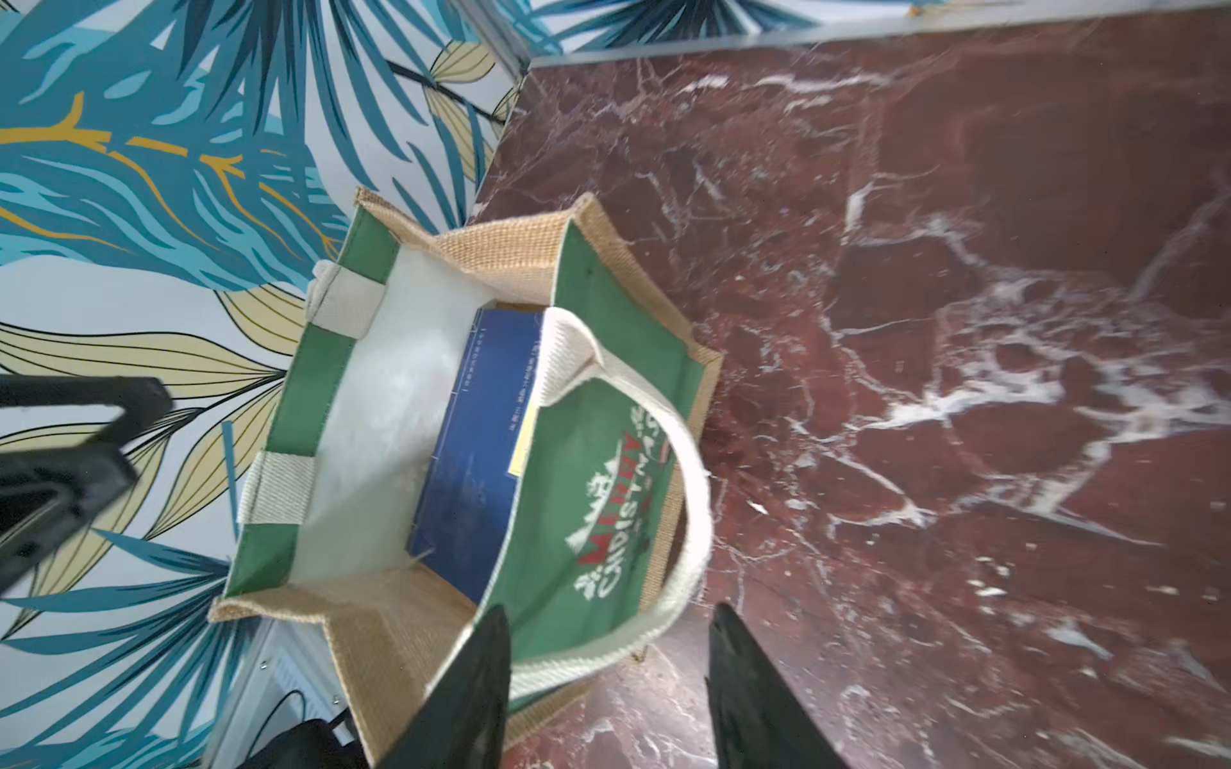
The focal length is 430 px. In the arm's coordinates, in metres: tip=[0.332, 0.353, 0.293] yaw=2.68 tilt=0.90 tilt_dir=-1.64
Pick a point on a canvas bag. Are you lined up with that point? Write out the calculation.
Canvas bag: at (627, 313)
Going straight down, the gripper lands at: (766, 569)
Gap right in the image: about -0.043 m
Gap up in the image: about 0.135 m
Image right, in the arm's axes = (cos(yaw), sin(yaw)) = (cos(2.68), sin(2.68)) = (-0.895, 0.445)
Image up, in the arm's axes = (-sin(yaw), cos(yaw)) = (-0.445, -0.895)
Move = gap right * image right + gap up * image up = -0.043 * (-0.895, 0.445) + 0.135 * (-0.445, -0.895) = (-0.022, -0.140) m
Goal = tip + move = (0.332, 0.353) + (-0.022, -0.140) = (0.310, 0.213) m
Length of the move = sqrt((-0.022)^2 + (-0.140)^2) = 0.142 m
Lined up (within 0.02 m)? 0.142 >= 0.02, so no
